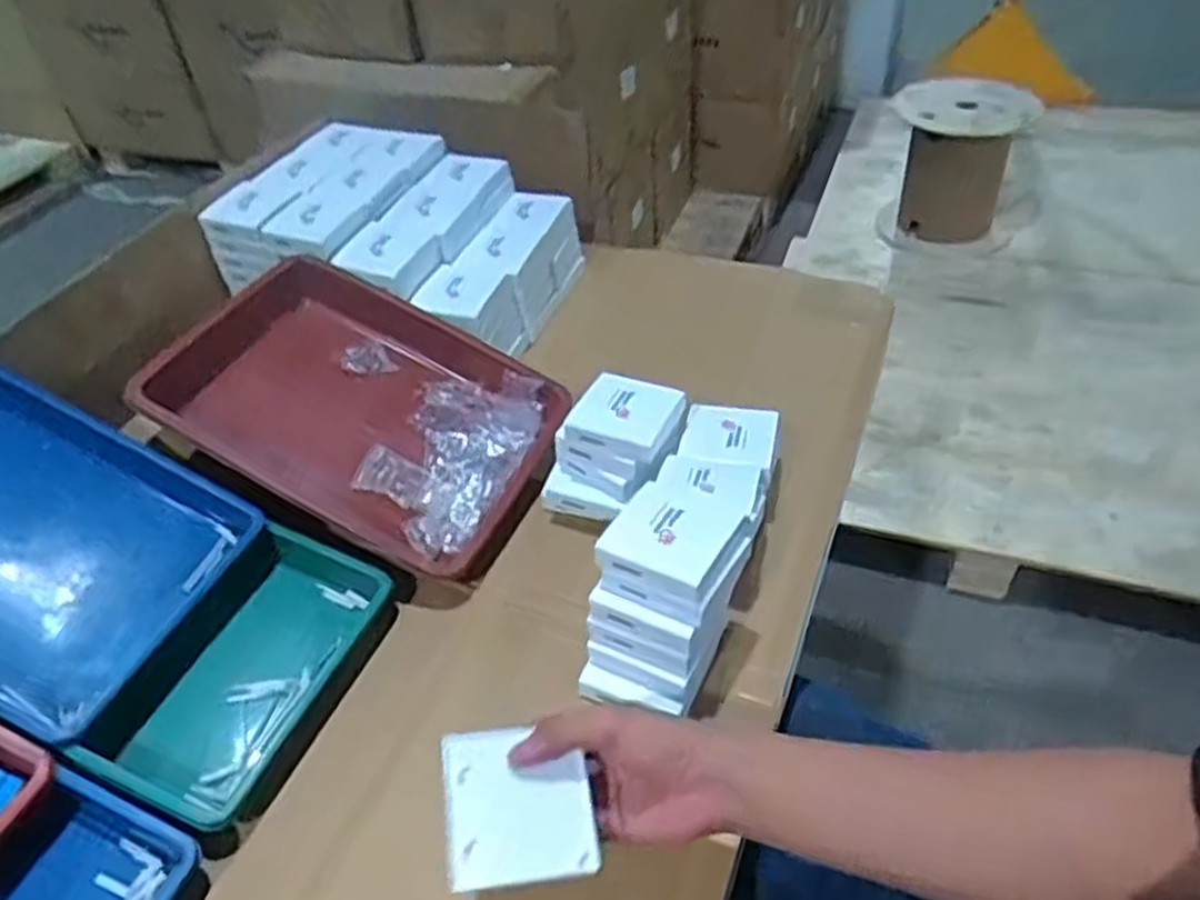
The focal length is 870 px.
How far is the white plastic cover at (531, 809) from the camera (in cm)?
52.1
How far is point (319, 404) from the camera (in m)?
0.825
